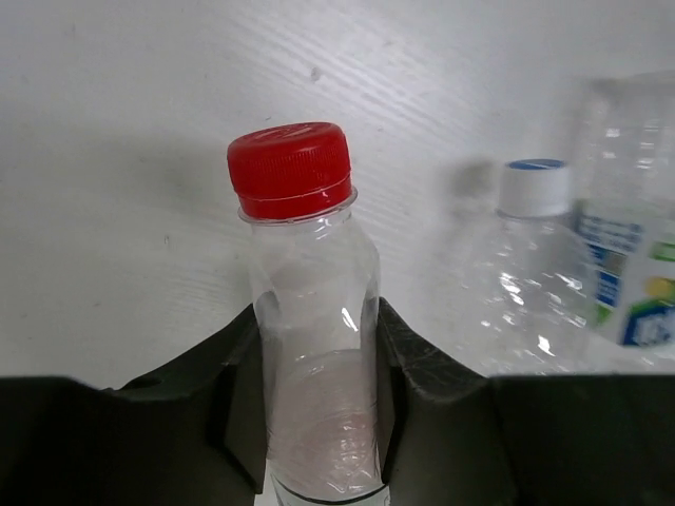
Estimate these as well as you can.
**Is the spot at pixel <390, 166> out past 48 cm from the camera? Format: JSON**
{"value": false}

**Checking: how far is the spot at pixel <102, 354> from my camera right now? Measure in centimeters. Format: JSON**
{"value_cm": 18.0}

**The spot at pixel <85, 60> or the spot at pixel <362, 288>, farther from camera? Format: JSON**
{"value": "spot at pixel <85, 60>"}

